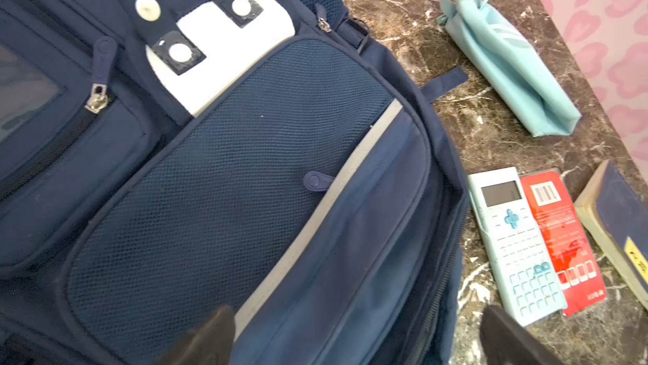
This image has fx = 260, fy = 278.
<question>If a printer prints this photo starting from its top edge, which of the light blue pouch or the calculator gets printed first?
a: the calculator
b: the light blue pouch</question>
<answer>b</answer>
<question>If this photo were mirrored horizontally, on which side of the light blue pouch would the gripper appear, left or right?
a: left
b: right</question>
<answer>b</answer>
